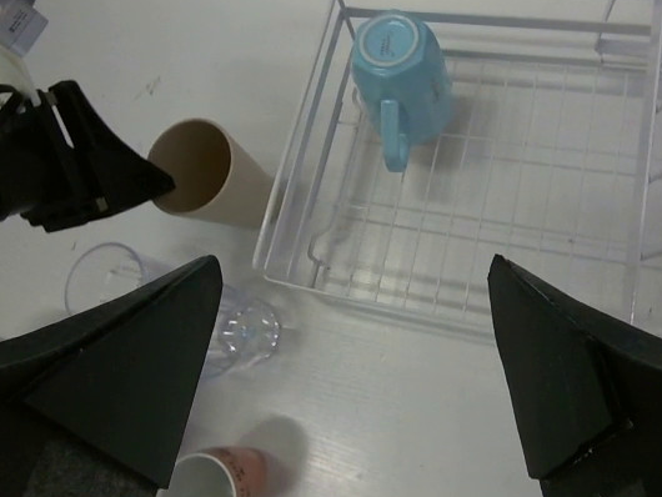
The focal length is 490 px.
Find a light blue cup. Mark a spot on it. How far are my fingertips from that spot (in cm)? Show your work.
Where the fingertips would meet: pixel (352, 270), depth ≈ 14.9 cm
Light blue cup: pixel (400, 74), depth ≈ 37.7 cm
Forward = object depth − fingertip depth = 37.7 − 14.9 = 22.8 cm
Right of the fingertips ≈ 2.9 cm
Down from the fingertips ≈ -12.3 cm
Straight-line distance = √(forward² + right² + down²) = √(22.8² + 2.9² + (-12.3)²) = 26.1 cm
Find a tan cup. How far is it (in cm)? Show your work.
Pixel: (180, 150)
Edges: (201, 219), (218, 125)
Apparent size = √((218 − 201)² + (219 − 125)²) = 96 px
Real size ≈ 8.7 cm
Distance = focal length × real size / apparent size = 490 × 8.7 / 96 = 44.4 cm
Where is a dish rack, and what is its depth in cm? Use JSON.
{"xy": [593, 161], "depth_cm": 47.5}
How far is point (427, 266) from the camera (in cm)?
48.3
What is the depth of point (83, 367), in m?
0.08
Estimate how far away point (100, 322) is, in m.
0.09
